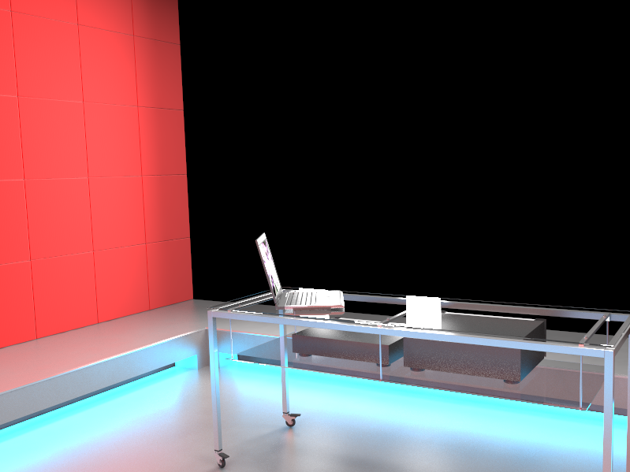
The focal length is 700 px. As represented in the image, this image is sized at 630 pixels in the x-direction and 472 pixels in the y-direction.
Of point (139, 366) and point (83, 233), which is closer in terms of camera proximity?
point (139, 366)

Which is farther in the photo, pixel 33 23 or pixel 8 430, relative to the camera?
pixel 33 23

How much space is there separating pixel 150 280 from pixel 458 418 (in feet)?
8.71

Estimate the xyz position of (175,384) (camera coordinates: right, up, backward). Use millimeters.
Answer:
(-833, -890, -4129)

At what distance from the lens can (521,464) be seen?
9.50 ft

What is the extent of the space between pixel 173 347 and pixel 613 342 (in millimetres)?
2787

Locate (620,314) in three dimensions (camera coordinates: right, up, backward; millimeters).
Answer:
(1090, -279, -2522)

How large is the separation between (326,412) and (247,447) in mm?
570

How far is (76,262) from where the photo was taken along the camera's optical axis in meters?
4.59

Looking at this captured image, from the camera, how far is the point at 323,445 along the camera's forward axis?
315 cm

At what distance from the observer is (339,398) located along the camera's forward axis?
3.80 metres

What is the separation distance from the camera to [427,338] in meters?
2.39

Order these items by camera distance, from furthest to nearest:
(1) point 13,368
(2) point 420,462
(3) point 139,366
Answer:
(3) point 139,366
(1) point 13,368
(2) point 420,462

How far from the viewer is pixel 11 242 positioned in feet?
13.7

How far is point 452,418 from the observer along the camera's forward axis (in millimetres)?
3449

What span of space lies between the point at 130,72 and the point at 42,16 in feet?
2.54

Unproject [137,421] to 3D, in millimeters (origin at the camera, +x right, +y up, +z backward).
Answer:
(-906, -946, -3522)

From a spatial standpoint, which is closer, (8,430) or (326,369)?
(326,369)

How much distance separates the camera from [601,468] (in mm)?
2841

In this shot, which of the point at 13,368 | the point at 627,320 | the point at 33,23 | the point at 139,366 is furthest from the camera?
the point at 33,23

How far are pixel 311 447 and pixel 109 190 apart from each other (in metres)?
2.55

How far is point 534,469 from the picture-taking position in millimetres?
2849

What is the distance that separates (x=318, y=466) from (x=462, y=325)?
3.19 feet
